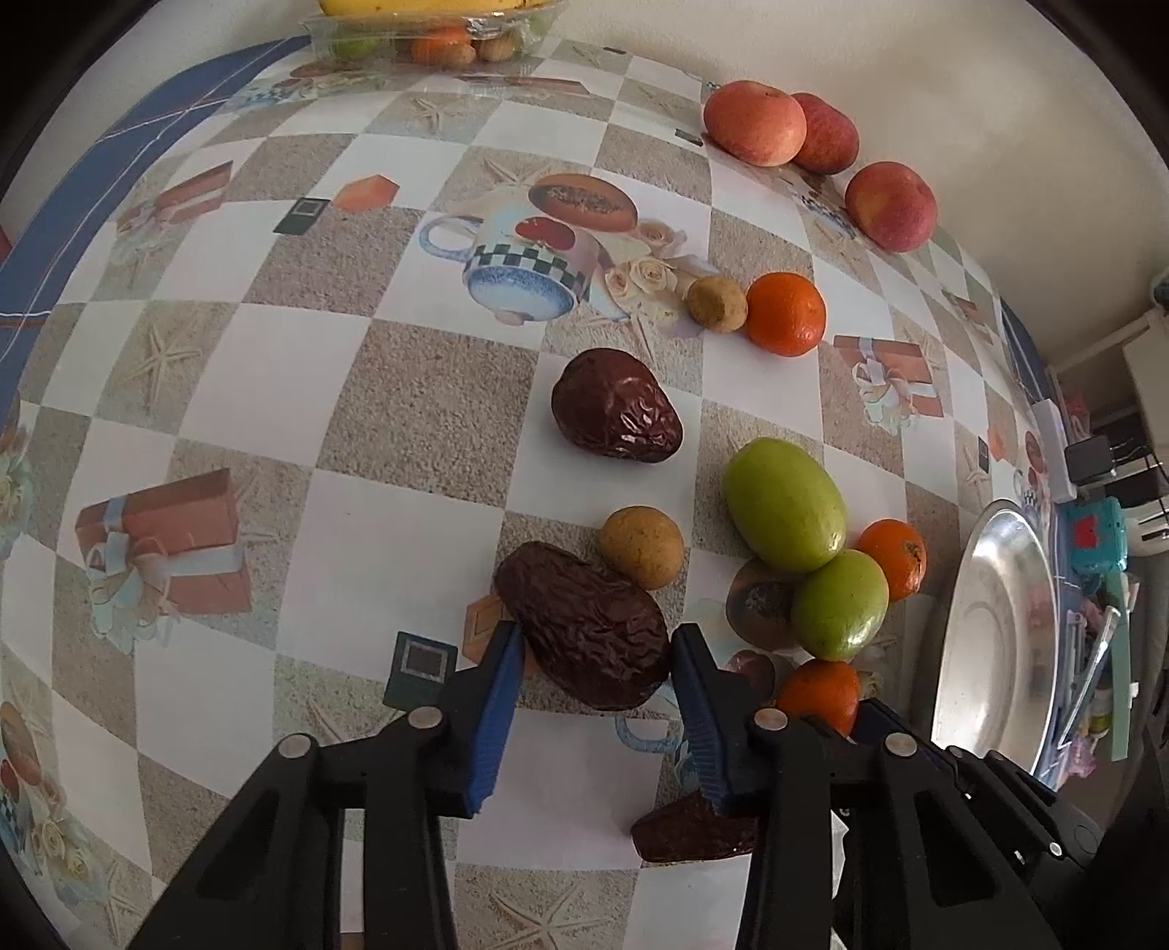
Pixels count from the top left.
1. Tell me the width of the wrinkled dark brown fruit in the real world.
1.4 inches
2. Range to the wrinkled dark brown fruit?
4.4 inches
